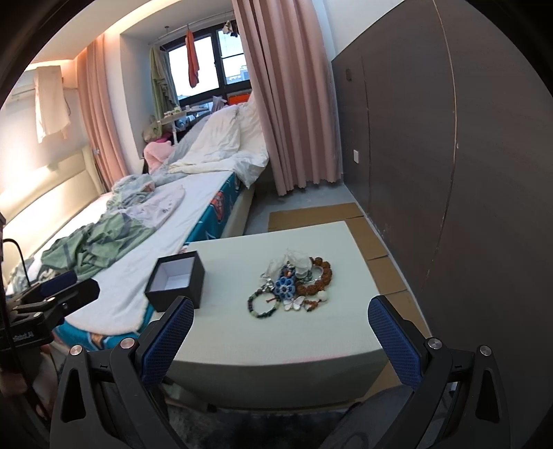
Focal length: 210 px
(1) How far does the spot at pixel x=135, y=134 lie from the point of view of this shot?
Solution: 5.6 ft
(2) How far does the spot at pixel x=107, y=169 lie from the point of view of this shot?
Solution: 5.7 ft
(3) How far does the spot at pixel x=359, y=355 lie from the point of view of this shot?
Solution: 0.8 ft
(4) How far does the spot at pixel x=317, y=332 lie from the point of view of this shot?
Solution: 1.0 ft
(5) How far does the spot at pixel x=453, y=185 lie from the point of view of this shot?
Solution: 1.5 ft
(6) How far does the spot at pixel x=123, y=160 lie from the point of view of this shot?
Solution: 5.8 ft
(7) the depth at the spot at pixel x=280, y=105?
Solution: 4.8 ft
(8) Between the spot at pixel x=453, y=185 and the spot at pixel x=123, y=160, how far is it?
Solution: 8.8 ft
